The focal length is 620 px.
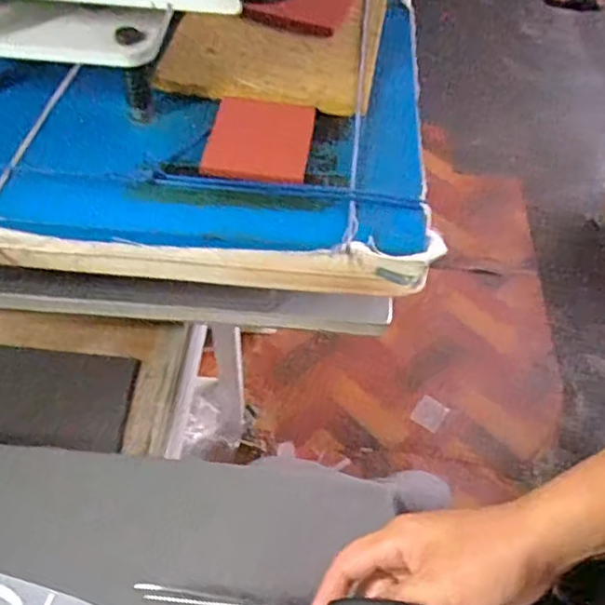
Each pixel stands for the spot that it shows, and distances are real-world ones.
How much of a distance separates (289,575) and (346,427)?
110.2 centimetres

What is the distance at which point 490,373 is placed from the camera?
1.642 metres

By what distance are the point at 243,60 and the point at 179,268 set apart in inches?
8.48

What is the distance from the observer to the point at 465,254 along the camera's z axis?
74.44 inches

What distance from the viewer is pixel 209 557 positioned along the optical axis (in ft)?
1.392

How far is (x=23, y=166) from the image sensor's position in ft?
1.519

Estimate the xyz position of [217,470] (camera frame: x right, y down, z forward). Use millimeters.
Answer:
(-64, 127, 467)

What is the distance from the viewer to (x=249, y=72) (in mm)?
545

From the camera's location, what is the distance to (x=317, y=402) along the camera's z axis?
1515mm

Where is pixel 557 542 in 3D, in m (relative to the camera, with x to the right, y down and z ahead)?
(0.143, 0.134, 0.346)

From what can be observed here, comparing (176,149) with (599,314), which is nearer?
(176,149)

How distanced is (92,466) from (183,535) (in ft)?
0.284

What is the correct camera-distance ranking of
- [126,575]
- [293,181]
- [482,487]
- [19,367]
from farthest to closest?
1. [482,487]
2. [19,367]
3. [293,181]
4. [126,575]

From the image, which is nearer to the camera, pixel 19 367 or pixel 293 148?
pixel 293 148

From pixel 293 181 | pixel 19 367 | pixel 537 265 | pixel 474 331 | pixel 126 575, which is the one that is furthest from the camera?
pixel 537 265

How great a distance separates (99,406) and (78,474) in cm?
16.7

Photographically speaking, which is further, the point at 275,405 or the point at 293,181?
the point at 275,405

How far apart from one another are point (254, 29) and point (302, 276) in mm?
270

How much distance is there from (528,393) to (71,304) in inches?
52.90

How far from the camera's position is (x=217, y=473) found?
1.530 ft

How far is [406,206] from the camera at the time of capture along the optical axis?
0.465 meters

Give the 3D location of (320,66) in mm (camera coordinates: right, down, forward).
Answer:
(16, -212, 556)

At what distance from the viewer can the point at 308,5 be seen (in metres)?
0.595
